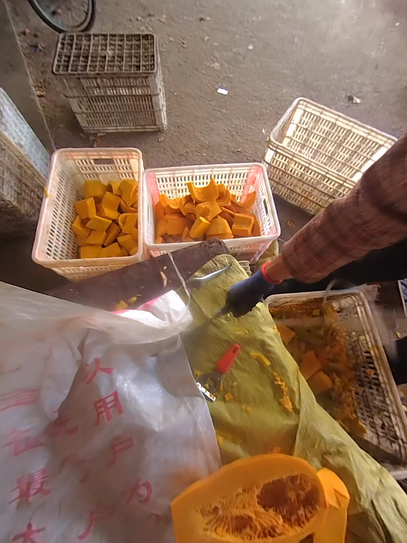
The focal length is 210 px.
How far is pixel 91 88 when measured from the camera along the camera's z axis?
1098 mm

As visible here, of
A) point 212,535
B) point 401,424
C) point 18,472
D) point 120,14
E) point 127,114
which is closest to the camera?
point 212,535

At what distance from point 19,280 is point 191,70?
6.023 feet

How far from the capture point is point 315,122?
1.124 meters

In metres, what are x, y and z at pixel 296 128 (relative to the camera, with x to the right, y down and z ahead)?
(0.536, -0.826, 1.197)

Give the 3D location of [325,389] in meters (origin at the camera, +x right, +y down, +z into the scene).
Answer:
(0.453, 0.436, 0.769)

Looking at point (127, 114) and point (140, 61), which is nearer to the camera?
point (140, 61)

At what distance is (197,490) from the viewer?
441 millimetres

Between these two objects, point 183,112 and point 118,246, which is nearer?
point 118,246

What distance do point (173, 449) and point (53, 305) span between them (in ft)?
1.326

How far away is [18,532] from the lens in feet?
1.436

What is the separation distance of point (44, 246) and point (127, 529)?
83.9 cm

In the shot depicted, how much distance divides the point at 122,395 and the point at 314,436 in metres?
0.494

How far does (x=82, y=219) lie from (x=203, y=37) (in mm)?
1800

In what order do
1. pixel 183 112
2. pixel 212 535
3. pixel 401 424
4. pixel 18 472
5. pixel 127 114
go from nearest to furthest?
pixel 212 535
pixel 18 472
pixel 401 424
pixel 127 114
pixel 183 112

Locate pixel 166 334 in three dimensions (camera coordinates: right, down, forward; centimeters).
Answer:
(-9.5, 16.0, 53.0)

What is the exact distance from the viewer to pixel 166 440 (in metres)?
0.464

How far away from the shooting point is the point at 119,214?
1012 mm

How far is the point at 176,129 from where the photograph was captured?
1.372 metres

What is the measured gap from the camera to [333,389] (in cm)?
77.6

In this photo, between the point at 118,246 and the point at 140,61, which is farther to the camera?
the point at 140,61

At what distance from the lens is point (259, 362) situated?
590mm

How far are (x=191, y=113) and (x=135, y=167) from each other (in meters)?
0.757
